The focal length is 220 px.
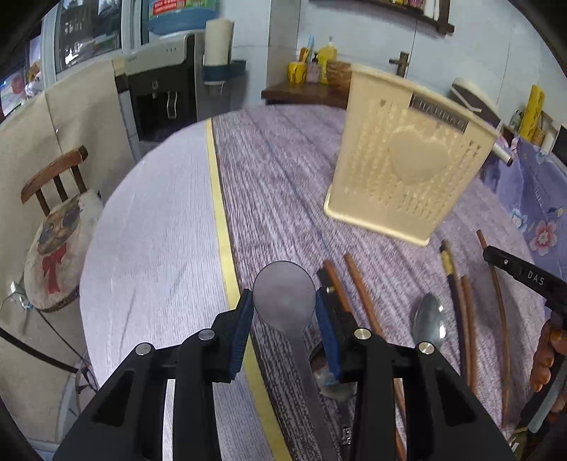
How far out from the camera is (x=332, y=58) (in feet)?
2.56

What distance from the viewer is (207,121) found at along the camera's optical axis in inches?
15.69

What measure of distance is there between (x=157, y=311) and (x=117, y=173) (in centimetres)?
84.1

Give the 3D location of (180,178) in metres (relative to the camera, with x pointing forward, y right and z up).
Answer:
(0.259, -0.139, 0.080)

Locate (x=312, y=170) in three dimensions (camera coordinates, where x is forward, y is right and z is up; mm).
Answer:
(290, 39, 94)

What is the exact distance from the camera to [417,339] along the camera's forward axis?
5.56 inches

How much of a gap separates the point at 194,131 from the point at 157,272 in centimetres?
30.9

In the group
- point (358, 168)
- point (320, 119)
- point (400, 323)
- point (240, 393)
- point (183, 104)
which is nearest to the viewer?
point (240, 393)

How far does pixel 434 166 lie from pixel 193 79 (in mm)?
710

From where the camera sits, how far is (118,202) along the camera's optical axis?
0.738 feet

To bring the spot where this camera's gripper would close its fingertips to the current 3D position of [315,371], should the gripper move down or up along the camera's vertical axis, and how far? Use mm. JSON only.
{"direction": "down", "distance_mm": 58}

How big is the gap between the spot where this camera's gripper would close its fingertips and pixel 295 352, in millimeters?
48

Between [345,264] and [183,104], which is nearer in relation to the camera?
[345,264]

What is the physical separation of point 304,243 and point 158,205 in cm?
17.5

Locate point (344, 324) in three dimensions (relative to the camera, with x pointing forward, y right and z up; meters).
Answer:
(0.082, 0.025, -0.035)

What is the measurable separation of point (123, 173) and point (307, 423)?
3.253ft

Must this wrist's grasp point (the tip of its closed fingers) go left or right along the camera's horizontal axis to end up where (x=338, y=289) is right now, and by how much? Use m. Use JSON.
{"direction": "right", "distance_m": 0.045}

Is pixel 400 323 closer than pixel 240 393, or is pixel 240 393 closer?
pixel 240 393

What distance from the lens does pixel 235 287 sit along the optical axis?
17.0 centimetres

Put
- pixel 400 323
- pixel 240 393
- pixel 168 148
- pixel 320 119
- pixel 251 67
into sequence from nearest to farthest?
pixel 240 393 < pixel 400 323 < pixel 168 148 < pixel 320 119 < pixel 251 67

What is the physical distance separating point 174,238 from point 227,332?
0.494 ft

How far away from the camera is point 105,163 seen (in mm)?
583

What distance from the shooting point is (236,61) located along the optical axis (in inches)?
23.33

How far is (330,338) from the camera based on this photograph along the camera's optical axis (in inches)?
3.07

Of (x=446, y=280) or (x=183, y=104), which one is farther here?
(x=183, y=104)

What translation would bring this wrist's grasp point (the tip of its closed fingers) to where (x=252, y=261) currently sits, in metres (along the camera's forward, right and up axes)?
(0.057, -0.027, 0.015)

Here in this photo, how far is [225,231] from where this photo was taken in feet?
0.68
